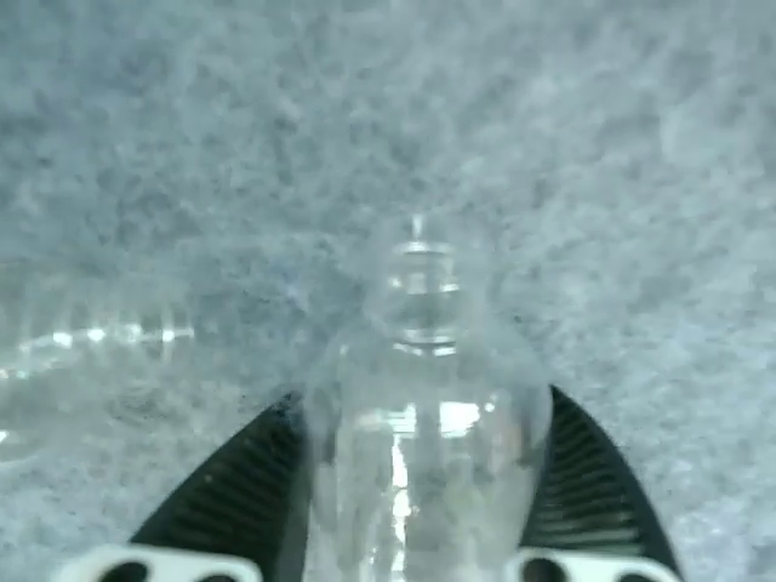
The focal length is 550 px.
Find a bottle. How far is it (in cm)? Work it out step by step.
Location: (445, 460)
Edge pixels: (306, 397), (551, 397)
Span in pixels = 551 − 306 = 245 px
Actual span ≈ 5.0 cm
Distance = focal length × actual span ÷ span in pixels = 550 × 5.0 ÷ 245 = 11.2 cm
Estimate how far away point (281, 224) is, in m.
0.103
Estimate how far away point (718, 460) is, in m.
0.124
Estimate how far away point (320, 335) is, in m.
0.112
